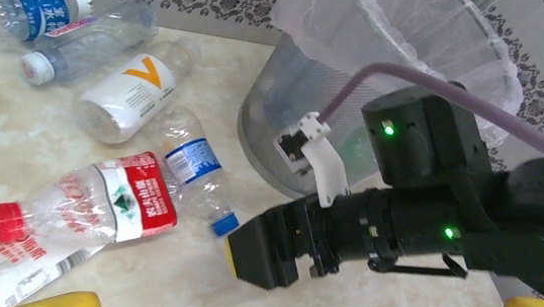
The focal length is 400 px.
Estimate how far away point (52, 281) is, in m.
0.346
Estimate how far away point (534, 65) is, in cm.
70.4
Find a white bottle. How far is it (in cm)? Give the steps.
Pixel: (124, 100)
Edge pixels: (125, 65), (157, 111)
Size in pixels = sqrt((157 - 125)**2 + (111 - 65)**2) = 56 px
Real size ~ 6.2 cm
Depth = focal length * real size / size in pixels = 400 * 6.2 / 56 = 44.3 cm
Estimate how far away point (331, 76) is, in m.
0.411
